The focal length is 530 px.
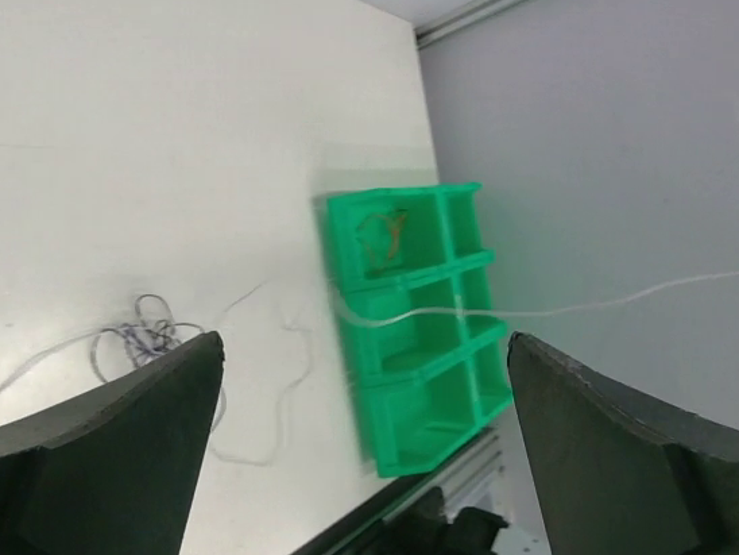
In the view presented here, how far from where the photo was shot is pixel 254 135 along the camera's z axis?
60.3 centimetres

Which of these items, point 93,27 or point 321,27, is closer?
point 93,27

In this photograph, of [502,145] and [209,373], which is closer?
[209,373]

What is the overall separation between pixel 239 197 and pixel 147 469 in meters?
0.505

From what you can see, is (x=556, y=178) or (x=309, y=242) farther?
(x=556, y=178)

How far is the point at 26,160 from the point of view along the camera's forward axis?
0.419 meters

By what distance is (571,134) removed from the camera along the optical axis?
82.5cm

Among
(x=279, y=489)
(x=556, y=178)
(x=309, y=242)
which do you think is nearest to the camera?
(x=279, y=489)

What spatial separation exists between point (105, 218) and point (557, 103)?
2.237 ft

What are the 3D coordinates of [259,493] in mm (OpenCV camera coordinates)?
(-117, 229, 558)

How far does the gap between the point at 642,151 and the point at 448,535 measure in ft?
1.963

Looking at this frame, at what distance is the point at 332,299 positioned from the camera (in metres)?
0.676

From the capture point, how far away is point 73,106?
1.478 ft

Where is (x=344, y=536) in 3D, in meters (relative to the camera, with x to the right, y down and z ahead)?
(-0.031, 0.319, 0.647)

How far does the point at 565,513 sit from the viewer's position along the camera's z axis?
4.20 inches

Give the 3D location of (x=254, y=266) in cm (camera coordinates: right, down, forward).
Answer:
(-12.7, -1.2, 58.6)

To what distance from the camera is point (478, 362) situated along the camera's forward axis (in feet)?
3.010

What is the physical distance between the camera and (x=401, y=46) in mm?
865

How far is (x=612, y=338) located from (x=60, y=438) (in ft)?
2.822

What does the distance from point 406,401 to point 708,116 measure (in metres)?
0.571

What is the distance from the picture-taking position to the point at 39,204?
42.3 cm

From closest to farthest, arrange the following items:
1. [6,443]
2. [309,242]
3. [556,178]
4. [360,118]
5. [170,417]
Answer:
[6,443] < [170,417] < [309,242] < [360,118] < [556,178]

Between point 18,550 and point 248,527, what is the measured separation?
53.5cm
